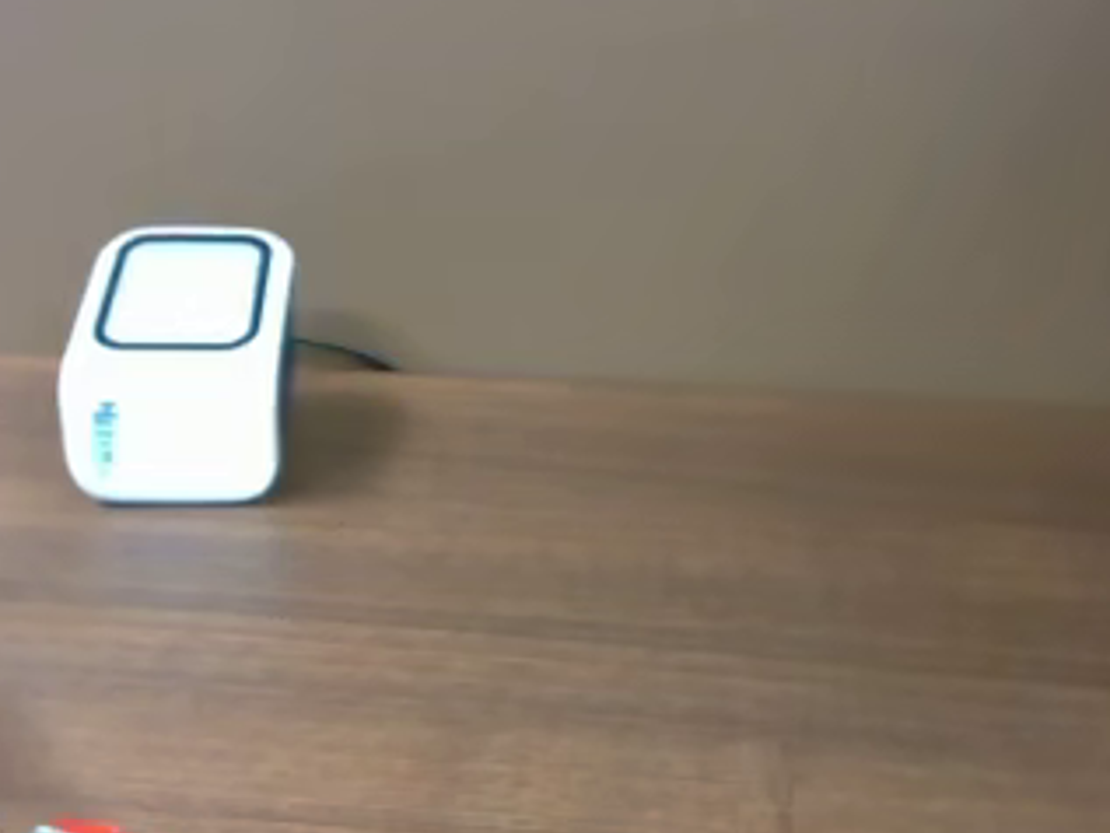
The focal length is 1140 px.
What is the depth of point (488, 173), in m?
0.584
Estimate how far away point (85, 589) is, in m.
0.436
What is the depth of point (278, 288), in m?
0.515
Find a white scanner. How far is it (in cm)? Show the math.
Pixel: (176, 358)
Endpoints: (64, 365), (288, 365)
Span in the image = 288 - 64 = 224 px
Actual span ≈ 9.4 cm
Distance from the camera = focal length × actual span / span in the image = 1140 × 9.4 / 224 = 47.8 cm
